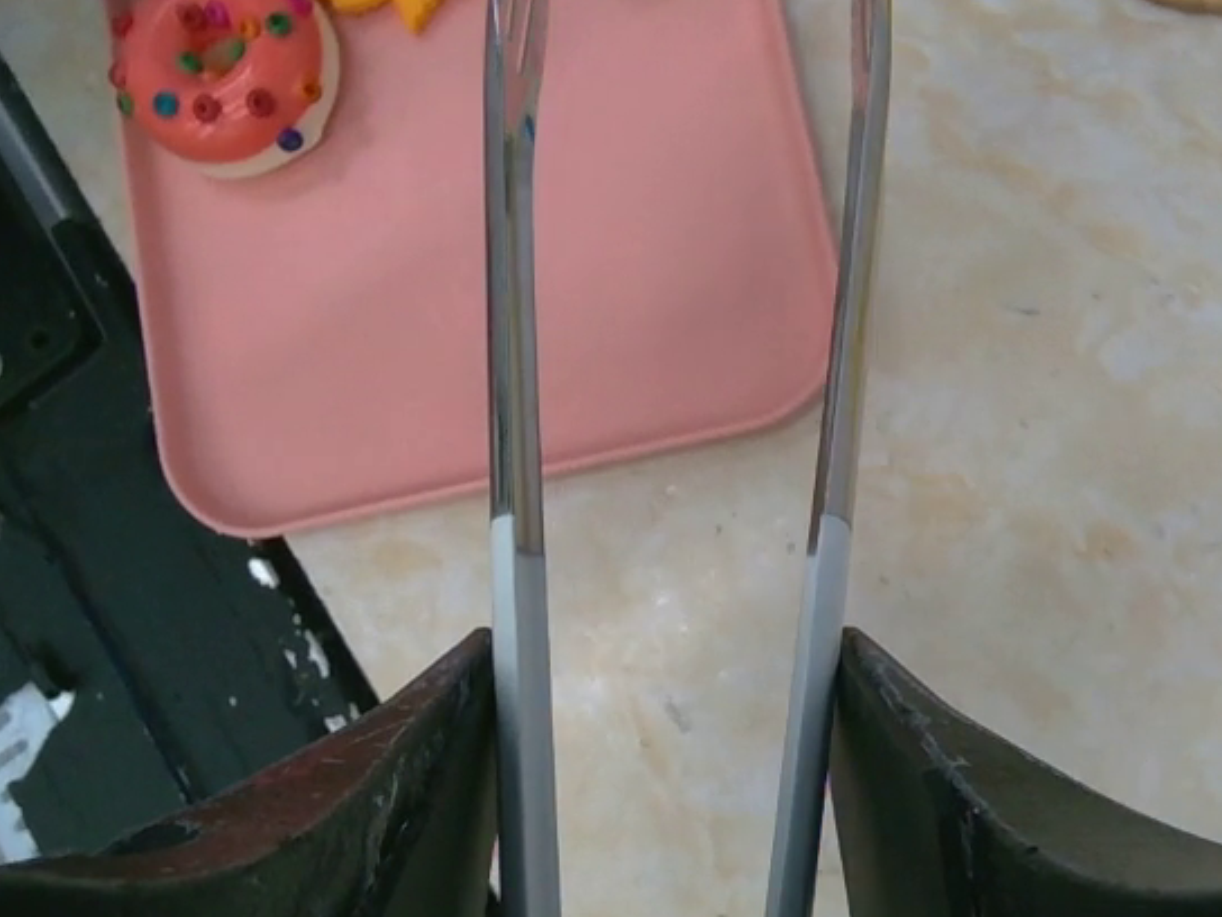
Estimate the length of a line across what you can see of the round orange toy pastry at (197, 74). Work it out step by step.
Real size: about 6.8 cm
Endpoints: (111, 74), (338, 74)
Apparent size = 338 - 111 = 227 px
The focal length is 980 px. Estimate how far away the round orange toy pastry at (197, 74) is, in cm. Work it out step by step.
Distance from the camera = focal length * real size / apparent size = 980 * 6.8 / 227 = 29.4 cm
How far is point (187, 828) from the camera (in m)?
0.08
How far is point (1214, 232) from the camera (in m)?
0.28
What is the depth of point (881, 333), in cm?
29.1
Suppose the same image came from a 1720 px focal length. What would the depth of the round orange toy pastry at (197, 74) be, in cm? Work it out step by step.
Distance from the camera = focal length * real size / apparent size = 1720 * 6.8 / 227 = 51.5 cm
